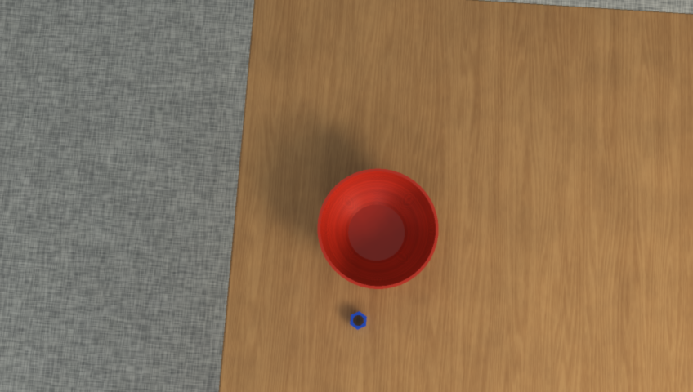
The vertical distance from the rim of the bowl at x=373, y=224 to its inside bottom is 4.7 centimetres.
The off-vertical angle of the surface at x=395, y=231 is 90 deg.
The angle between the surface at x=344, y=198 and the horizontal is 54 deg.
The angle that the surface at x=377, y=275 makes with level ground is 53 deg.
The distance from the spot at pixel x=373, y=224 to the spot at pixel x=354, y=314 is 11.2 centimetres.
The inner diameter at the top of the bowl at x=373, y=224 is 13.5 centimetres.
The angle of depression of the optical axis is 81 deg.
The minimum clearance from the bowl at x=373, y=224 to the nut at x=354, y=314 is 4.5 centimetres.
